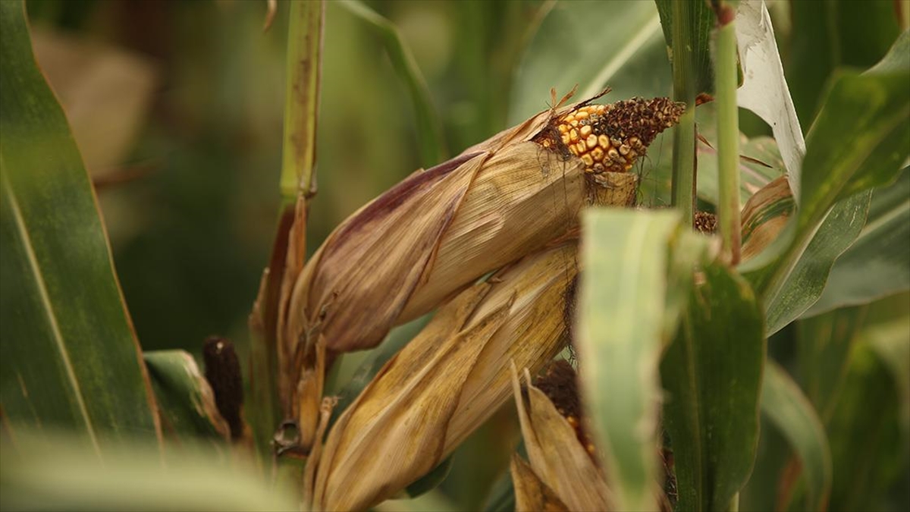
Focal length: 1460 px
### Give me the range from the camera to the dried husk at pixel (x=436, y=246). Report lengths in mm. Digits only.
757

### Please check if the dried husk at pixel (x=436, y=246)'s width goes beyond 160 millimeters.
Nope

### Tell me if the exposed corn cob tip at pixel (x=611, y=132) would slide into a 64 millimeters opening without touching the sides.
Yep

### How long would a straight line from the dried husk at pixel (x=436, y=246) to the green corn leaf at pixel (x=713, y=391) be? Report lengths in mm. Digits only.
164

### Actual length of the exposed corn cob tip at pixel (x=611, y=132), please. Report lengths in mm. Digits only.
76

### I'm wondering how far the exposed corn cob tip at pixel (x=611, y=132) is from the green stem at pixel (x=727, y=140). Report lengths in mm. Digits only.
73

### Determine the length of the dried husk at pixel (x=436, y=246). Report lengths in mm. Digits only.
245

### So how far away from us is the green corn leaf at pixel (x=713, y=391) in this picture? Report lengths in mm. Digits only.
690

